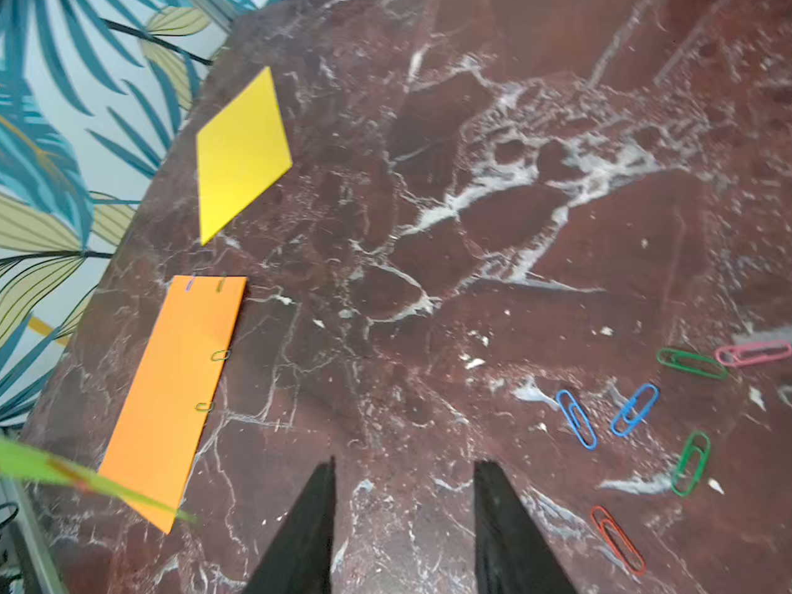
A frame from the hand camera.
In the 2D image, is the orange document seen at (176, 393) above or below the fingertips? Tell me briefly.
In the 2D image, the orange document seen at (176, 393) is above the fingertips.
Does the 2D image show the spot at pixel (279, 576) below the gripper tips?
Yes.
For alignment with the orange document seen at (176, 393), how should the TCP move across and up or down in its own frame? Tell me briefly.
Move 22.5 cm left and 22.0 cm down.
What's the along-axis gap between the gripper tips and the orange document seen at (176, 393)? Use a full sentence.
Along where the gripper points, the separation between its tips and the orange document seen at (176, 393) is 24.6 cm.
